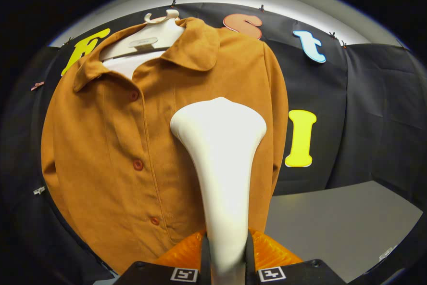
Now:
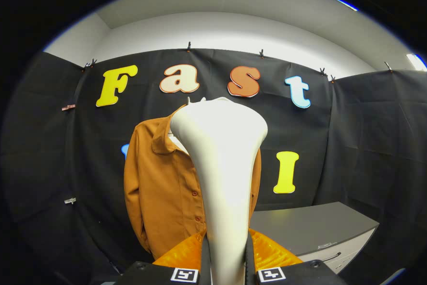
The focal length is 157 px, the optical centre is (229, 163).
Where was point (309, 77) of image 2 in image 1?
[320, 36]
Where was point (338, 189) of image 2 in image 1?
[361, 164]
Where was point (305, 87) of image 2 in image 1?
[317, 43]
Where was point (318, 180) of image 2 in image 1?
[337, 152]
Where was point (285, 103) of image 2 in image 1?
[296, 54]
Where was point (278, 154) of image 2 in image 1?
[291, 113]
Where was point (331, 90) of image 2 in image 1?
[345, 54]
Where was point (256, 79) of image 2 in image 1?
[257, 26]
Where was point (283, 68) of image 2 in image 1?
[290, 22]
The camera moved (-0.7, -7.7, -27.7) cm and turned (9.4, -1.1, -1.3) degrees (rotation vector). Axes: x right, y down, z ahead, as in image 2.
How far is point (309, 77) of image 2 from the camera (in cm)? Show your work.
Same point in image 1: (320, 36)
Lens distortion: too large to triangulate
Estimated depth ≈ 91.9 cm
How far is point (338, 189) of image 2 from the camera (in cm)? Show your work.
Same point in image 1: (361, 164)
Lens distortion: too large to triangulate
Estimated depth ≈ 94.2 cm
